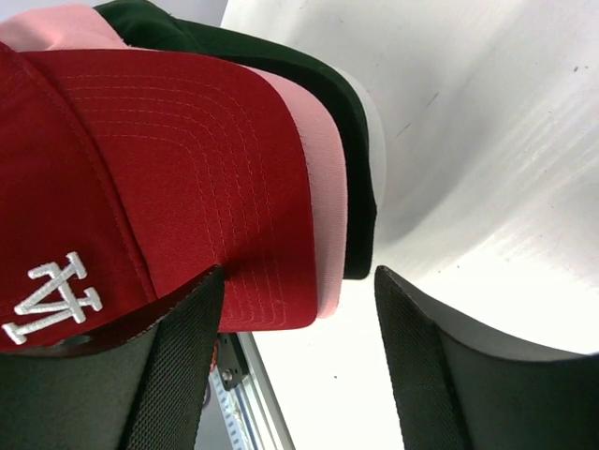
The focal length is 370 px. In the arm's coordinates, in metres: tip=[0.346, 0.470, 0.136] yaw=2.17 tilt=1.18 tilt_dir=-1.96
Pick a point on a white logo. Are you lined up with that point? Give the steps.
White logo: at (67, 308)
Where the gripper would land, going straight down: (297, 266)
Offset right in the picture: about -0.037 m
Offset up in the picture: about -0.013 m
Picture right, in the arm's axes = (cos(yaw), sin(yaw)) = (cos(2.17), sin(2.17)) = (-0.564, 0.826)
Picture up, in the arm's axes = (-sin(yaw), cos(yaw)) = (-0.826, -0.564)
Move = offset right * picture right + offset up * picture up = -0.037 * (-0.564, 0.826) + (-0.013) * (-0.826, -0.564) = (0.032, -0.023) m
New position = tip + move = (0.346, 0.470) + (0.032, -0.023) = (0.378, 0.447) m
Length of the move = sqrt(0.032^2 + (-0.023)^2) = 0.039 m
Lined up (within 0.02 m)? 0.039 >= 0.02, so no
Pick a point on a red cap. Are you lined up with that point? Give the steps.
Red cap: at (153, 166)
Where the gripper would land, going straight down: (297, 266)
Offset right in the picture: about -0.017 m
Offset up in the picture: about 0.038 m
Picture right, in the arm's axes = (cos(yaw), sin(yaw)) = (cos(2.17), sin(2.17)) = (-0.564, 0.826)
Picture up, in the arm's axes = (-sin(yaw), cos(yaw)) = (-0.826, -0.564)
Move = offset right * picture right + offset up * picture up = -0.017 * (-0.564, 0.826) + 0.038 * (-0.826, -0.564) = (-0.022, -0.035) m
New position = tip + move = (0.346, 0.470) + (-0.022, -0.035) = (0.324, 0.435) m
Length of the move = sqrt((-0.022)^2 + (-0.035)^2) = 0.041 m
Lined up (within 0.02 m)? 0.041 >= 0.02, so no
